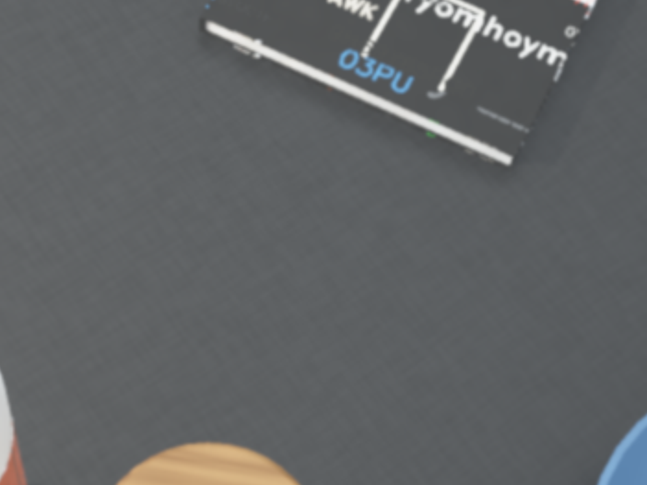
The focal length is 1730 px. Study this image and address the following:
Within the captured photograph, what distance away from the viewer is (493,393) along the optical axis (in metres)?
0.683

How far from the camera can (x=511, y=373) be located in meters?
0.687

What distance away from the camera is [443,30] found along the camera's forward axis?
0.749 meters

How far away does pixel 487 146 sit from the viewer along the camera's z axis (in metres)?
0.724

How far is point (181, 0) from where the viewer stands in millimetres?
760
